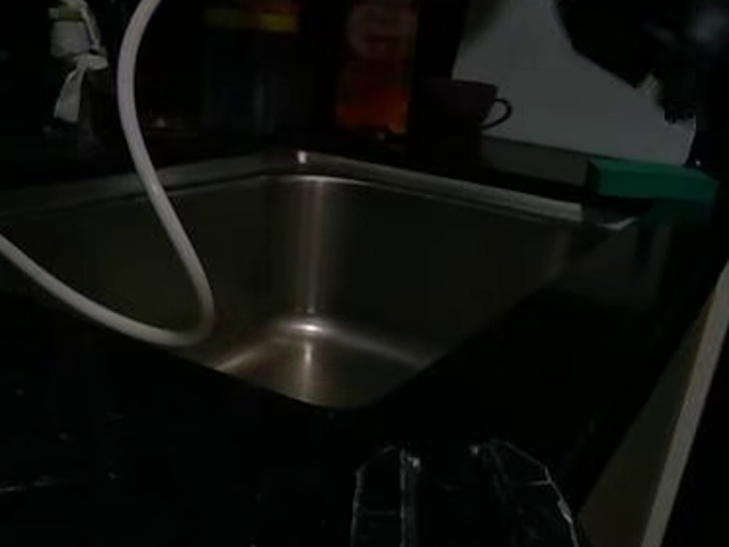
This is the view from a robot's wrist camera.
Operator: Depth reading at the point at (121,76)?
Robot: The camera is 51.6 cm from the point at (121,76).
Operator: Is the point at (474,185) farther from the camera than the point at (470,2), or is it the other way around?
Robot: The point at (470,2) is further away.
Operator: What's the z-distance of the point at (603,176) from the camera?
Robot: Its depth is about 70.8 cm.
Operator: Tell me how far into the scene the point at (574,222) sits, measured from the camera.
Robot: I'd say 72.5 cm.
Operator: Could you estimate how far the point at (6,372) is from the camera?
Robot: It's about 27.1 cm away.
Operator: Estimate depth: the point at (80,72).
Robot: Looks like 63.4 cm.
